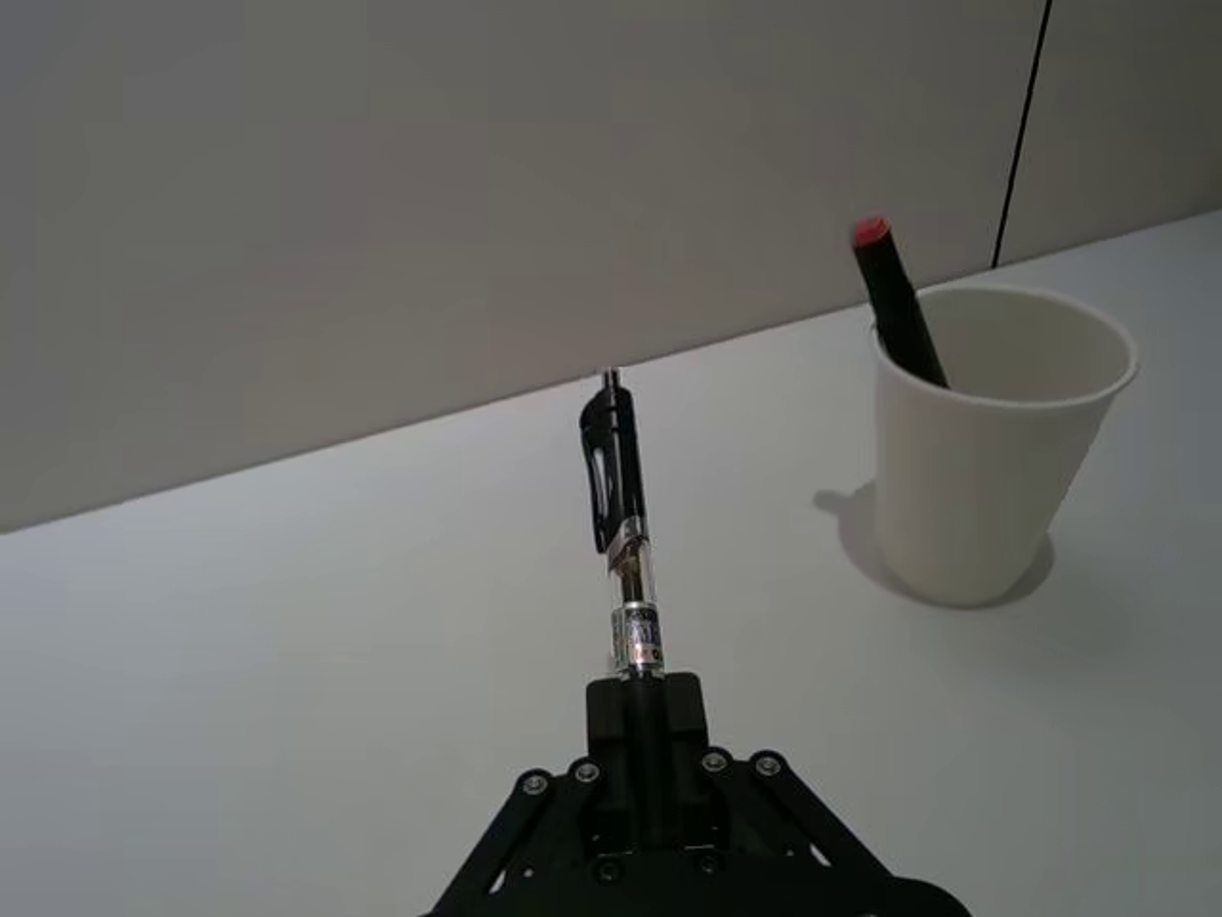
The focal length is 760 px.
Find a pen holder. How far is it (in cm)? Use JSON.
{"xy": [988, 444], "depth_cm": 24.6}
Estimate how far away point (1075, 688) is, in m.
0.279
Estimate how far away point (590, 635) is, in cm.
32.1
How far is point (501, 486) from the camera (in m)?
0.406
